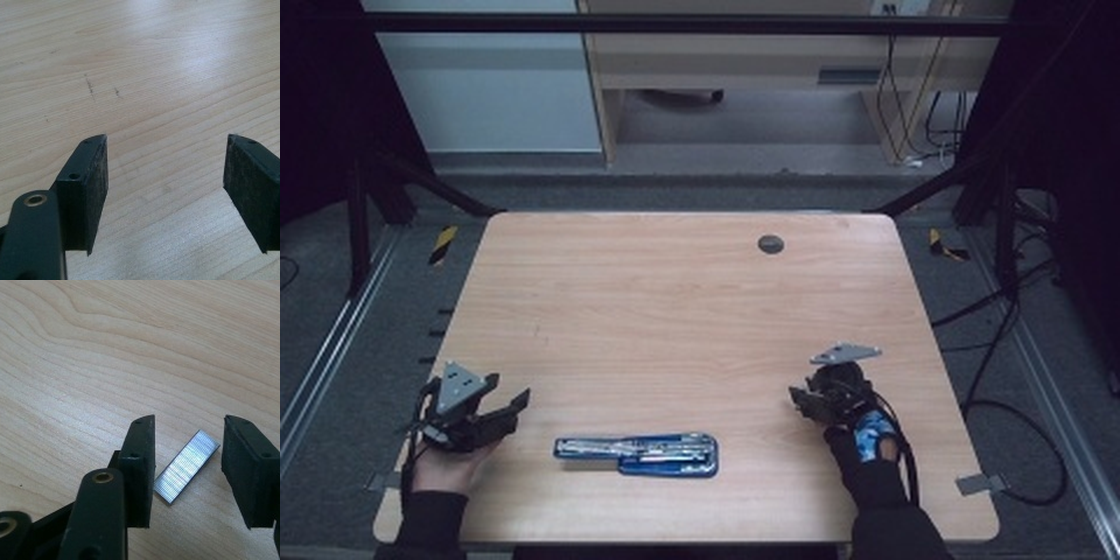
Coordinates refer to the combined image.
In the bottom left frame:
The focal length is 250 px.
Tell me the width of the staple strip located at column 187, row 466 in the real world. Answer in a sentence.
Answer: The staple strip located at column 187, row 466 is roughly 0.013 meters across.
what depth is the staple strip located at column 187, row 466 at
Answer in a sentence.
Answer: The staple strip located at column 187, row 466 sits 0.115 meters from the camera.
Longest visible extent of the staple strip located at column 187, row 466? Answer in a sentence.
Answer: The actual length of the staple strip located at column 187, row 466 is close to 0.035 meters.
